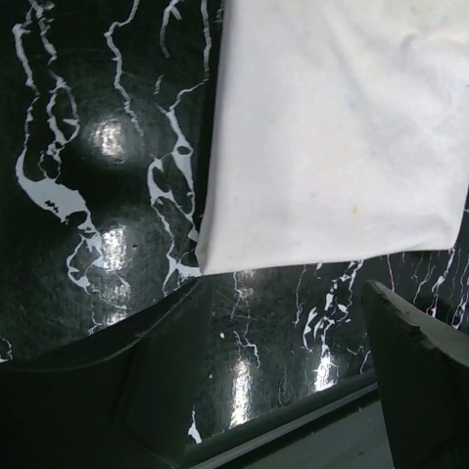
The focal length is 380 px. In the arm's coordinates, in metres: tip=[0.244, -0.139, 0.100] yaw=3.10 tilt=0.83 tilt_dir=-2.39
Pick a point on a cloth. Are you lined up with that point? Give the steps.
Cloth: pixel (352, 100)
Going straight down, the gripper lands at: (202, 238)
Gap right in the image ~ 0.102 m
Gap up in the image ~ 0.073 m
Image right, in the arm's axes = (cos(yaw), sin(yaw)) = (cos(3.10), sin(3.10)) = (-0.999, 0.042)
Image up, in the arm's axes = (-sin(yaw), cos(yaw)) = (-0.042, -0.999)
Move = gap right * image right + gap up * image up = 0.102 * (-0.999, 0.042) + 0.073 * (-0.042, -0.999) = (-0.105, -0.069) m
New position = tip + move = (0.244, -0.139) + (-0.105, -0.069) = (0.139, -0.208) m
Length of the move = sqrt((-0.105)**2 + (-0.069)**2) = 0.126 m
Lined up (within 0.02 m)? 0.126 >= 0.02, so no
